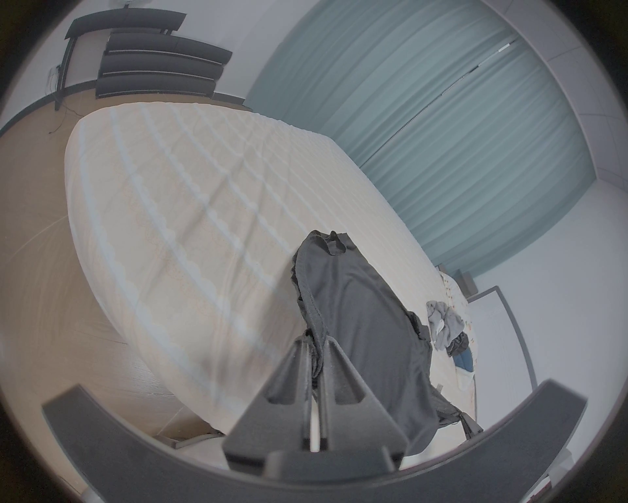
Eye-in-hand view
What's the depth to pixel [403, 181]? Close to 1.353 metres.
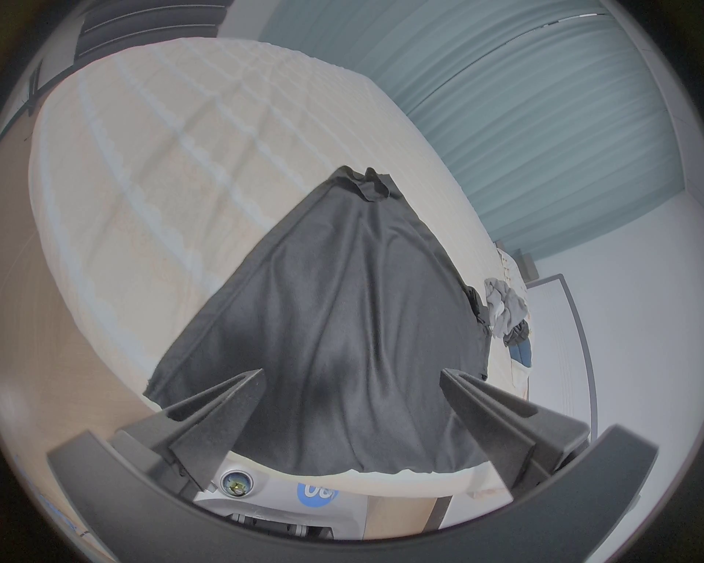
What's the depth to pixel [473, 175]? Close to 1.175 metres.
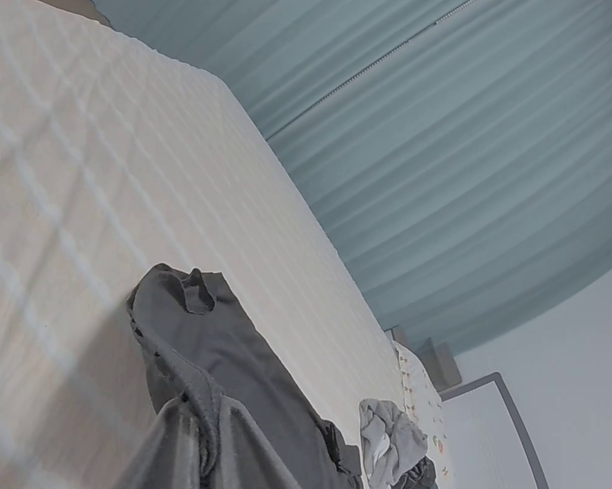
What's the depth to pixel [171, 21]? Close to 1.428 metres.
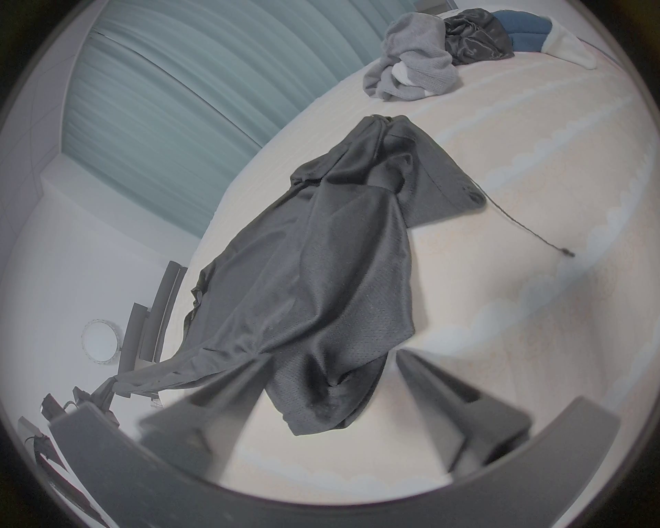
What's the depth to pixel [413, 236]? Close to 0.112 metres.
